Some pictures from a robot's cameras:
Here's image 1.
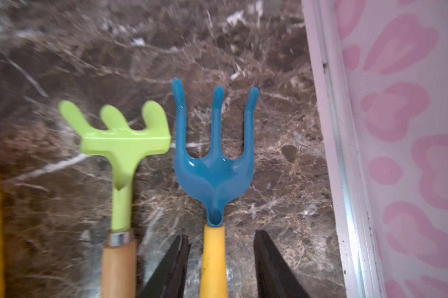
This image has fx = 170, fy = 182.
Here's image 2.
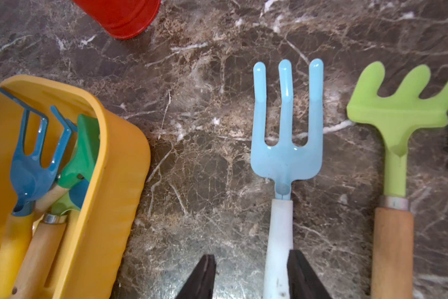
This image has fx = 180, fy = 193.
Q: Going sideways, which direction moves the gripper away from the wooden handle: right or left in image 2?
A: Left.
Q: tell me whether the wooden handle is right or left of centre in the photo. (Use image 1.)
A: Left.
